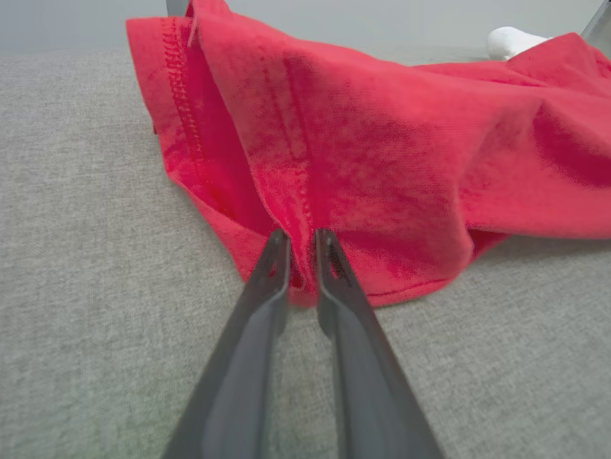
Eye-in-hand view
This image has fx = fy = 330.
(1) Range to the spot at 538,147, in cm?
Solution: I'd estimate 11.7 cm.
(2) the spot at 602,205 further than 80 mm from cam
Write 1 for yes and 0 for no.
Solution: 1
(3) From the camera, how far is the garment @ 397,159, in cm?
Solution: 8.8 cm or so.
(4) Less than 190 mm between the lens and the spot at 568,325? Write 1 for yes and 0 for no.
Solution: 1
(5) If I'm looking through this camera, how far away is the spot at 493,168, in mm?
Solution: Roughly 114 mm.
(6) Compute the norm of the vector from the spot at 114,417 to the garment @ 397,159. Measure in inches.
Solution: The distance is about 3.9 in.
